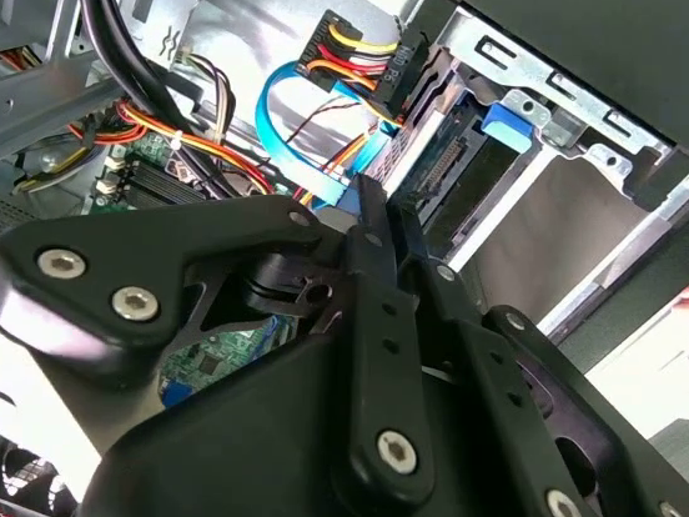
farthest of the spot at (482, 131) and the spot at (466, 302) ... spot at (482, 131)
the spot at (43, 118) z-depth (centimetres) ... 22.6
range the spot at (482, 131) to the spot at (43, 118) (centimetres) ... 19.9
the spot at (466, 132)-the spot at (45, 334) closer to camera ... spot at (45, 334)
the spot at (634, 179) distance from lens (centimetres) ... 16.5
